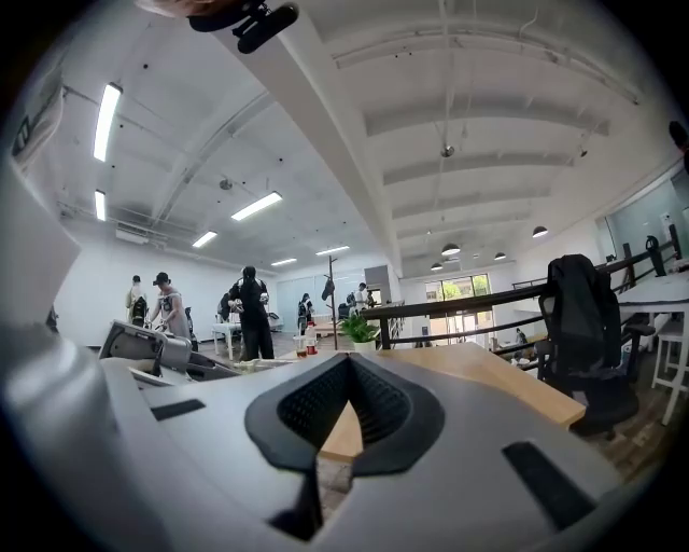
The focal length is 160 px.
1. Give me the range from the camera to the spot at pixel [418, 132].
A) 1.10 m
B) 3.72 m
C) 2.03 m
C
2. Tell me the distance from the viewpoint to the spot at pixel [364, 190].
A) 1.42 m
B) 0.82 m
A
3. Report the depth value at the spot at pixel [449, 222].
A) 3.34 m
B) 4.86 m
B
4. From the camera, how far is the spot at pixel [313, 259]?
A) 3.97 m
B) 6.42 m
B
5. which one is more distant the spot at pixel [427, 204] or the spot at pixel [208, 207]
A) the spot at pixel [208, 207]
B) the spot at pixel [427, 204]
B
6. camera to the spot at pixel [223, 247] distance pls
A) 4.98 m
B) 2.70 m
A
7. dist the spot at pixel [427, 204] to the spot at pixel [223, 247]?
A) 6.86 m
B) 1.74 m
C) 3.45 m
A
